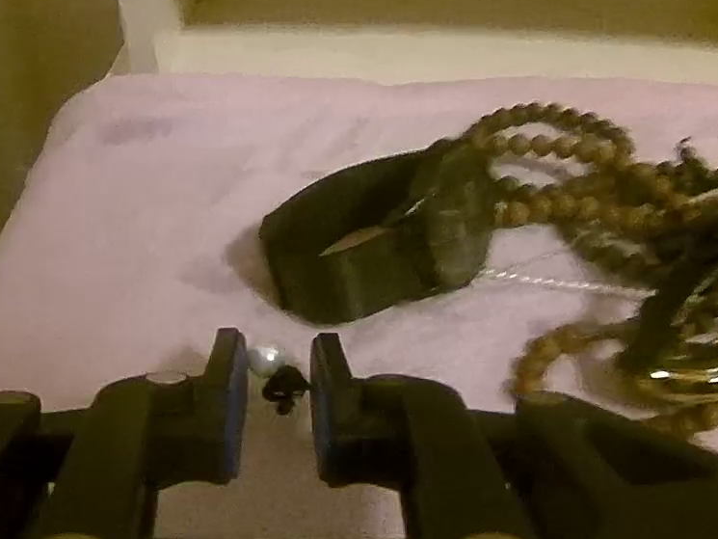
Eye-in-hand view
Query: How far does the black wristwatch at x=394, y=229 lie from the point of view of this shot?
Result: 18.6 cm
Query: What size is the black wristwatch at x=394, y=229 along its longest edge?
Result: 6.8 cm
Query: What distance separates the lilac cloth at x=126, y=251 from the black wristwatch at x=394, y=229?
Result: 8.3 cm
